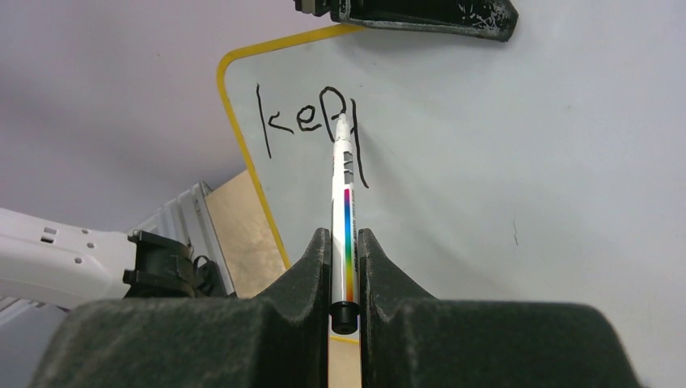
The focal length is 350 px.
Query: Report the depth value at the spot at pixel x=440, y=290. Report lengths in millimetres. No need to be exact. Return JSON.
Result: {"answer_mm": 270}
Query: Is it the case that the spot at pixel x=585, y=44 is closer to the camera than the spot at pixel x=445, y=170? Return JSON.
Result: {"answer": true}
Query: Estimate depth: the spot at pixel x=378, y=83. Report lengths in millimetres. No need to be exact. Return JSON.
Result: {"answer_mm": 210}
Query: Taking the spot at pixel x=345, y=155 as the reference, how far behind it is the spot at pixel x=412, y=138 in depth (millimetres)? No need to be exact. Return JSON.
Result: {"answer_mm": 37}
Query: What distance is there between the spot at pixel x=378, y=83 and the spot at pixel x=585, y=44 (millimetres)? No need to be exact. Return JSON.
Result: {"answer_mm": 104}
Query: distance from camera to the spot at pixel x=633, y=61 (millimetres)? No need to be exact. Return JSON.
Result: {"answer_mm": 160}
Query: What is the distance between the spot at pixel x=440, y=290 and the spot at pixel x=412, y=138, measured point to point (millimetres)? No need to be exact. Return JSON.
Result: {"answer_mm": 123}
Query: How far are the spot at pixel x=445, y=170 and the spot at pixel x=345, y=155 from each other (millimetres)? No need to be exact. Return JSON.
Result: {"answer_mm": 73}
